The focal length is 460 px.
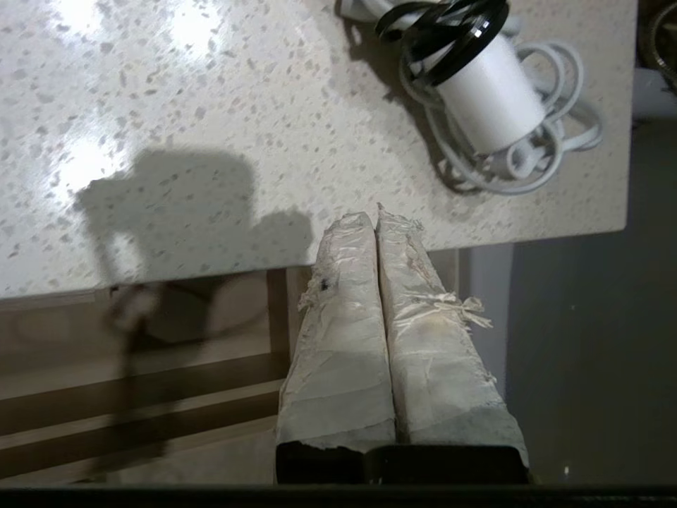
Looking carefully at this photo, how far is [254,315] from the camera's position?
0.802m

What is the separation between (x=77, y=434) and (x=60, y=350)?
5.20 inches

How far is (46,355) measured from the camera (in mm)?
668

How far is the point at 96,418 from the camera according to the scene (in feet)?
2.283

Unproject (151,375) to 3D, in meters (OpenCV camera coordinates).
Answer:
(-0.307, 0.201, 0.741)

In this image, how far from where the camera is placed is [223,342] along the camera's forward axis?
2.571 feet

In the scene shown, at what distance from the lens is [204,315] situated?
764mm

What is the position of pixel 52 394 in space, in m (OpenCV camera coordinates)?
(-0.436, 0.213, 0.680)

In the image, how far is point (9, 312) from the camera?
64.4 centimetres

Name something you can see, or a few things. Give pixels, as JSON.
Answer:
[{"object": "coiled white cord", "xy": [551, 151]}]

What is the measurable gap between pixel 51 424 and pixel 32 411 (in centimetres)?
3.3

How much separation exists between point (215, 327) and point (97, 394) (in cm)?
20.5

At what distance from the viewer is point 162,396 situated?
746mm

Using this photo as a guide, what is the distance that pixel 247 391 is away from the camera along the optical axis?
2.648ft
